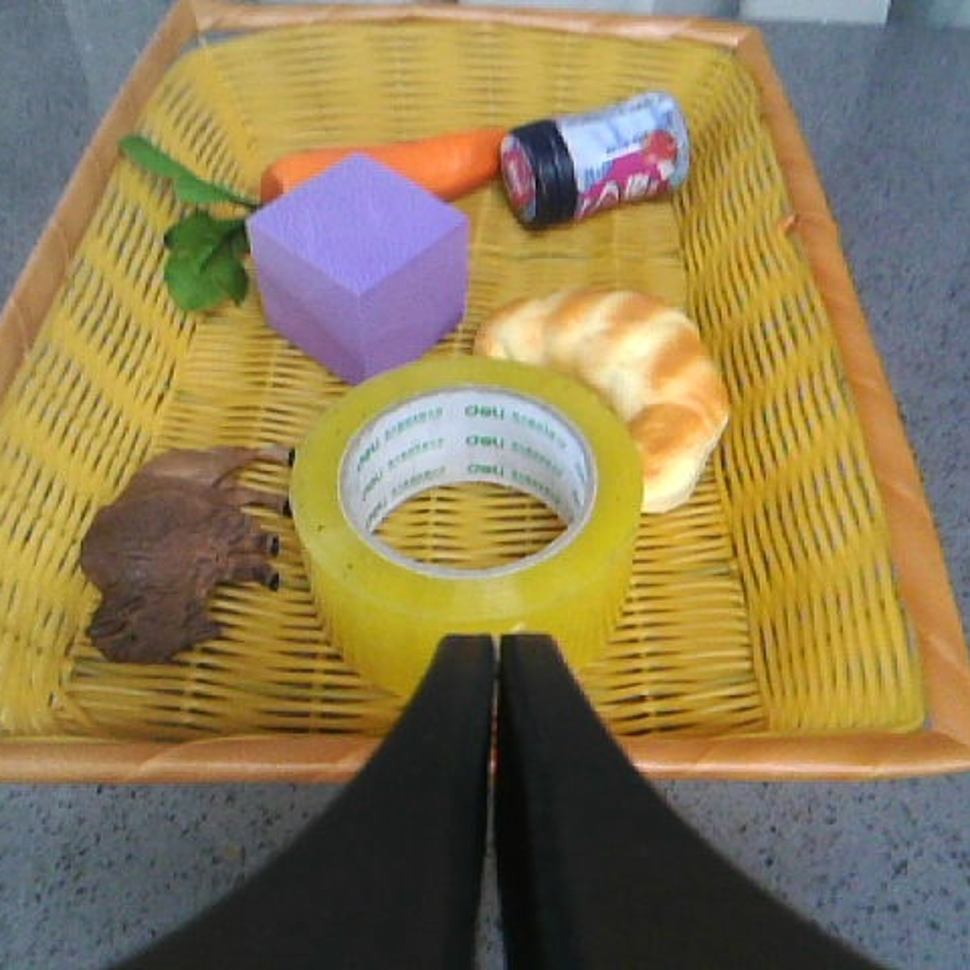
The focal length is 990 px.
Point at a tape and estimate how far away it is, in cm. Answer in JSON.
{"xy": [471, 516], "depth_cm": 35.8}
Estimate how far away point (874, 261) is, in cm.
47.6
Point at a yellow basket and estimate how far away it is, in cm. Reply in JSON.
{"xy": [880, 504], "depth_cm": 29.5}
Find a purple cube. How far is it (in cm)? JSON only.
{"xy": [356, 261], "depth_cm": 36.3}
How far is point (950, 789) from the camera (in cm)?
30.7
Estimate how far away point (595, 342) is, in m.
0.378
